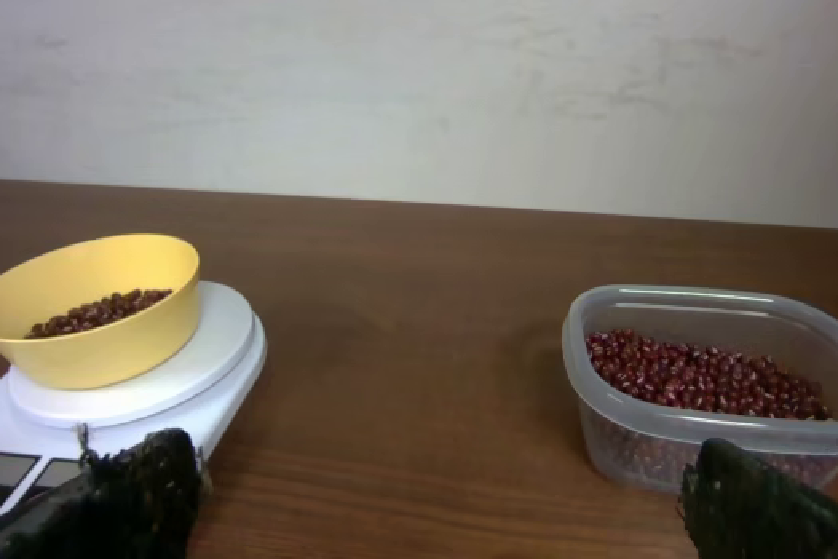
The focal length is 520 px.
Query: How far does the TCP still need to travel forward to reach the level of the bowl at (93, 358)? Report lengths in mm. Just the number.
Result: 156
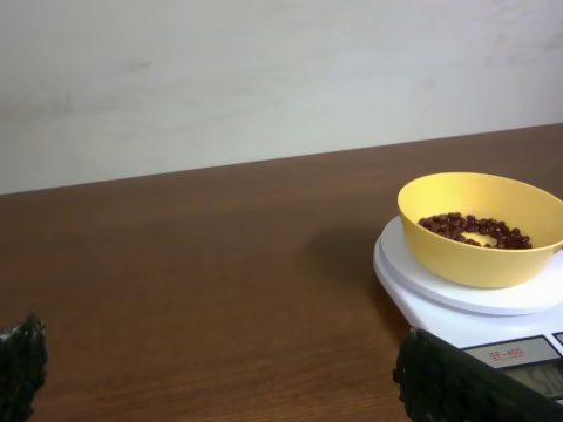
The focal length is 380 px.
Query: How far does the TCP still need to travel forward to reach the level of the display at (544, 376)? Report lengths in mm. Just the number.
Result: 100
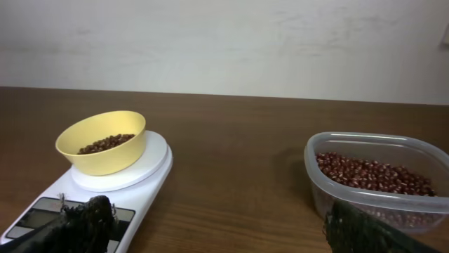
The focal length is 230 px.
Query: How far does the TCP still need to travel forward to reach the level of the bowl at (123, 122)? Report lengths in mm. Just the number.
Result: 274
